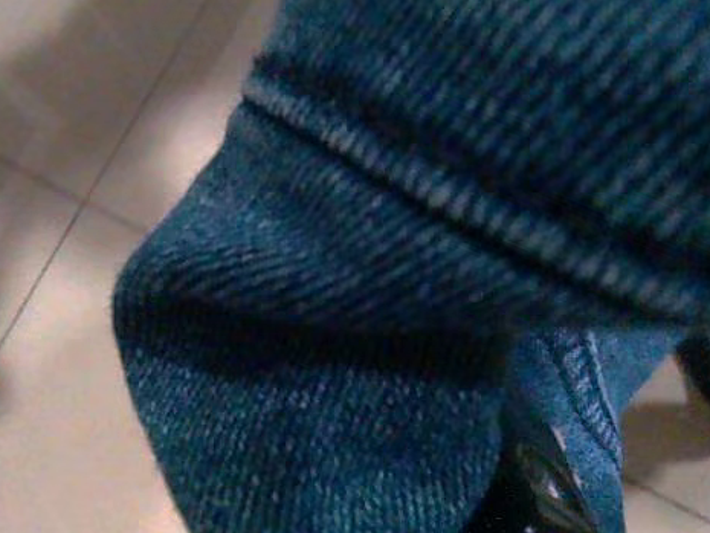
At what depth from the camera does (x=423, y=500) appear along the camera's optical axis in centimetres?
5.8

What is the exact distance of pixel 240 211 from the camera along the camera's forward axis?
62 mm

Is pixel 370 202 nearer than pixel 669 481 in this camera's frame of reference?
Yes

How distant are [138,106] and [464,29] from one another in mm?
842

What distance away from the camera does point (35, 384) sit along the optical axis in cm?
75.2

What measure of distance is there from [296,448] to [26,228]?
0.86 metres

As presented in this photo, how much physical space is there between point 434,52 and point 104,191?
0.82 meters

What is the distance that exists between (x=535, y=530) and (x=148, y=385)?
0.04m

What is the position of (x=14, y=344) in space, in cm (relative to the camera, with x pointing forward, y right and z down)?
(76.7, -43.2, 9.9)

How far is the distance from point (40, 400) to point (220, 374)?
79.7cm

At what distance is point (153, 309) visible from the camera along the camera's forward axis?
6.1cm

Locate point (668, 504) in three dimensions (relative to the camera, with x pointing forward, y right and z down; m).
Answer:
(0.630, 0.318, 0.242)

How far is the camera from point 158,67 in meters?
0.82

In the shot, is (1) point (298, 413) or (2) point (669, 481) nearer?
(1) point (298, 413)

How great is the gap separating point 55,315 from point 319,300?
0.81m

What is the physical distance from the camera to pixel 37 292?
77.8cm

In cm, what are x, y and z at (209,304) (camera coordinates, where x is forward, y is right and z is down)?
(5.8, -1.4, 0.4)

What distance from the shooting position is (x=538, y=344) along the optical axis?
10.3cm

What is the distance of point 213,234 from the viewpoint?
6.0cm

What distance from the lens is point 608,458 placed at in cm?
11.1
